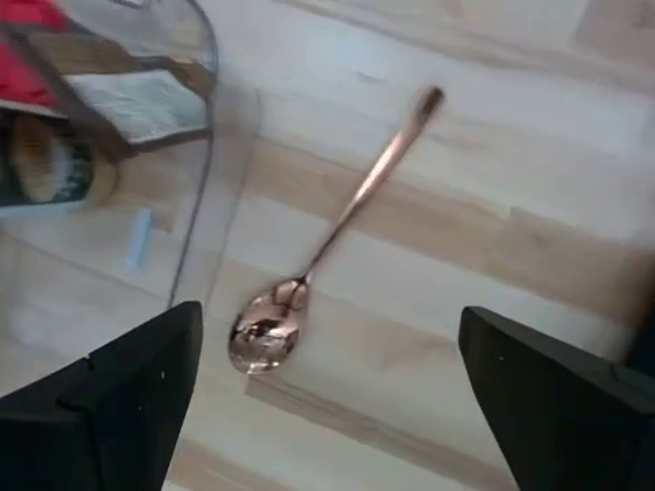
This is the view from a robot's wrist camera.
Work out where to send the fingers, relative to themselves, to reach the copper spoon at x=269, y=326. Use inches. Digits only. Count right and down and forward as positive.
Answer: (-1, +4, +6)
